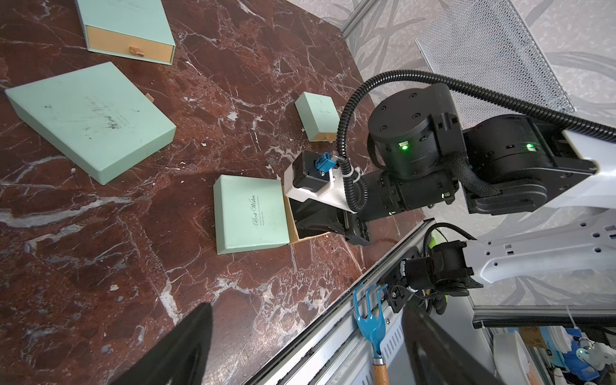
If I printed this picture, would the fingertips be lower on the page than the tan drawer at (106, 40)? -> Yes.
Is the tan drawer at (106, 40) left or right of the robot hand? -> Going by the photo, left.
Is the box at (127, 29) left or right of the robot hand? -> Going by the photo, left.
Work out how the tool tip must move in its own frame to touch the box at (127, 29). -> Move 22.1 cm left, 13.5 cm up and 26.0 cm forward.
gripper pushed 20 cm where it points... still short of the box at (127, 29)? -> yes
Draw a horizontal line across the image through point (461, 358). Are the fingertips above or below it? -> In the image, the fingertips are above point (461, 358).
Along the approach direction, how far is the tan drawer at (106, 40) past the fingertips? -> The tan drawer at (106, 40): 24.9 cm.
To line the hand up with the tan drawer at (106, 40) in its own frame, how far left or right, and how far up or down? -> It's 24.3 cm left and 12.3 cm up.
